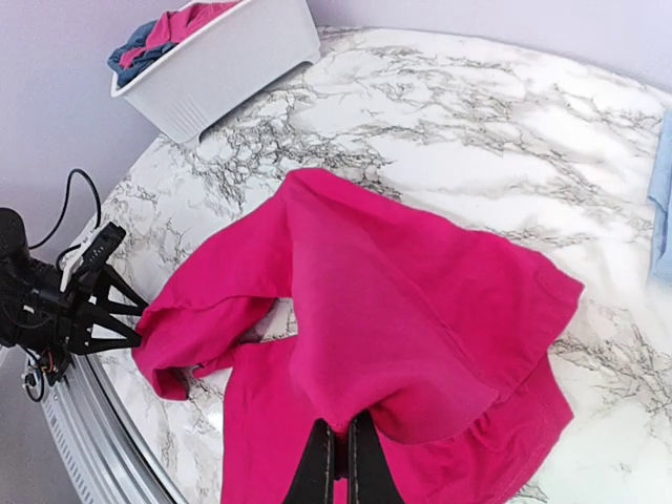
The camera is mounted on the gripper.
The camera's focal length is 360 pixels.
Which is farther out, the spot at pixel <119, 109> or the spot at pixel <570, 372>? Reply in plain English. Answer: My answer is the spot at pixel <119, 109>.
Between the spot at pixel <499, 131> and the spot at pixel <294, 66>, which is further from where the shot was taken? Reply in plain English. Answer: The more distant is the spot at pixel <294, 66>.
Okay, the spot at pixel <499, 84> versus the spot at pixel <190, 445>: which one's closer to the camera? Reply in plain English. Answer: Should be the spot at pixel <190, 445>.
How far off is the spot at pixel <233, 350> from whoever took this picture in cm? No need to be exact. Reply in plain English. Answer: That's 34 cm.
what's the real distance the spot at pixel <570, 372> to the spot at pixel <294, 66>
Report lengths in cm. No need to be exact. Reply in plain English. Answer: Looks like 61 cm.
